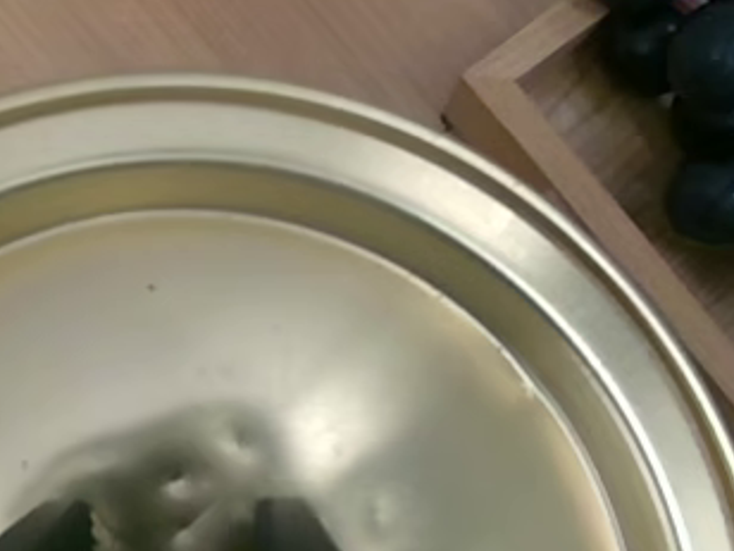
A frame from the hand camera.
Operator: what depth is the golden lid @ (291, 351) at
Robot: About 134 millimetres.
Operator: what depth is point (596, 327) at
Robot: About 140 millimetres.
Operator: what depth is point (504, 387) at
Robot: About 138 millimetres.
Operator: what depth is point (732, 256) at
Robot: About 211 millimetres.
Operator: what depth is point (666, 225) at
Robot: About 213 millimetres.
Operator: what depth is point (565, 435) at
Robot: About 141 millimetres.
